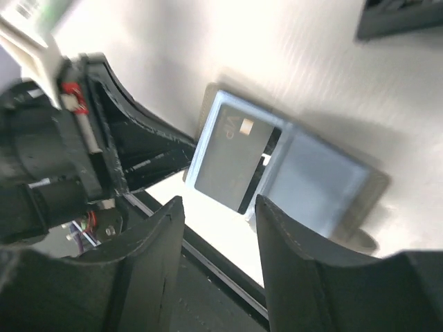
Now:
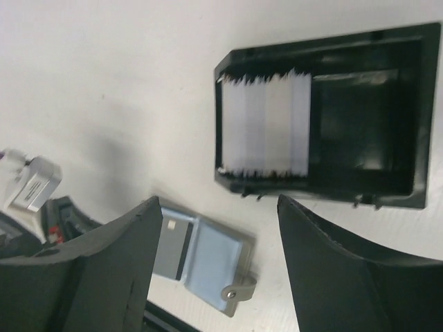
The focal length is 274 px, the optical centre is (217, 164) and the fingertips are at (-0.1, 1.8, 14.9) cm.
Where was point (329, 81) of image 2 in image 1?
out of view
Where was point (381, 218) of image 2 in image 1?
out of view
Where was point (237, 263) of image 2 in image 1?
[350, 205]
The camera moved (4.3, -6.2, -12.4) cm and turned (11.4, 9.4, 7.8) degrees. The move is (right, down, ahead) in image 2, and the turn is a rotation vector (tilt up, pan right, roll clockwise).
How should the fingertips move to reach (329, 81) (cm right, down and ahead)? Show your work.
Same point in image 1: out of view, so can't triangulate
Estimated depth: about 23.2 cm
Right of the camera = (x - centre x) * depth / focal length = (329 - 217) * 23.2 / 274 = 9.5 cm
Down from the camera = (y - centre y) * depth / focal length = (81 - 164) * 23.2 / 274 = -7.0 cm
Offset = (right, down, depth) - fingertips = (9.5, -7.0, 23.2) - (-0.1, 1.8, 14.9) = (9.6, -8.8, 8.3) cm
Would the fingertips close on that exact spot? no
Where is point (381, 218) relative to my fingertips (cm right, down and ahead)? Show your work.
Same point in image 1: out of view, so can't triangulate
Estimated depth: about 25.4 cm
Right of the camera: about 15.5 cm
Down from the camera: about 5.2 cm
Offset = (right, down, depth) - fingertips = (15.5, 5.2, 25.4) - (-0.1, 1.8, 14.9) = (15.6, 3.4, 10.5) cm
Would the fingertips close on that exact spot? no
